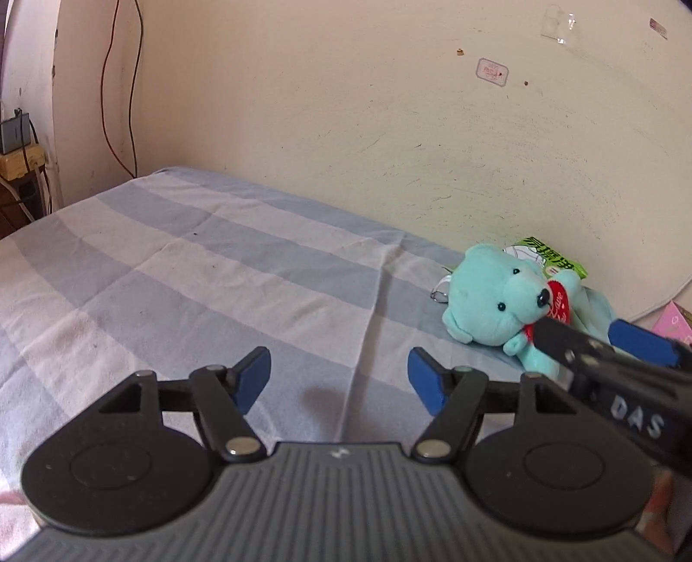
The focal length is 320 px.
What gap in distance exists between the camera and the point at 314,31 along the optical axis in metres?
0.301

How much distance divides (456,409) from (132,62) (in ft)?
2.080

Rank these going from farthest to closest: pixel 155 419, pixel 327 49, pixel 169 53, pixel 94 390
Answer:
pixel 169 53 > pixel 327 49 > pixel 94 390 > pixel 155 419

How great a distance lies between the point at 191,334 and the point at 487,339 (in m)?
0.208

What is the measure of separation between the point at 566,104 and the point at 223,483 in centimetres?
41.0

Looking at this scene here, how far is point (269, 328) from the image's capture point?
0.215 meters

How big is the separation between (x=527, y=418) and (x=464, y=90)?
0.341m

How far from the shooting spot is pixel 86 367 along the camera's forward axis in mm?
150

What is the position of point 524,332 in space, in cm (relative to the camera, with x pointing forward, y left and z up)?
(20.9, -13.8, -4.0)

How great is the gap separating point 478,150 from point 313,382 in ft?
0.984

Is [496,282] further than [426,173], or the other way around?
[426,173]

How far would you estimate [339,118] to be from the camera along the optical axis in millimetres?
354

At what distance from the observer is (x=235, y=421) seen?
6.9cm

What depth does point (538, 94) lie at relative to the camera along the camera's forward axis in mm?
259

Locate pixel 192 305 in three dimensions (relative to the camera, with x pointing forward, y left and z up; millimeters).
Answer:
(216, 105, -20)

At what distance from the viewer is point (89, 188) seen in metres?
0.445

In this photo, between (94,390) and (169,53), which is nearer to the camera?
(94,390)

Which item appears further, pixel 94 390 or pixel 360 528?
pixel 94 390

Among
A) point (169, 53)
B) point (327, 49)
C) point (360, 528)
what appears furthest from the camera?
point (169, 53)

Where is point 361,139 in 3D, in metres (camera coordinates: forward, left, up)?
(0.359, -0.028, 0.166)

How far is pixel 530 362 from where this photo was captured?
205mm

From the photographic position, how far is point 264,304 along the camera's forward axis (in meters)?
0.232

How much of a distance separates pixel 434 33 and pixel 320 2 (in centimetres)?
13.9
